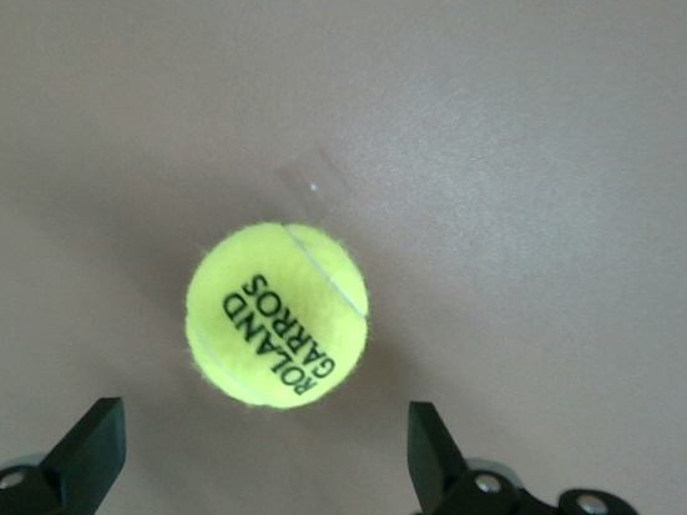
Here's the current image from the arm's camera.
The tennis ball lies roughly 4.2 centimetres from the fingertips.
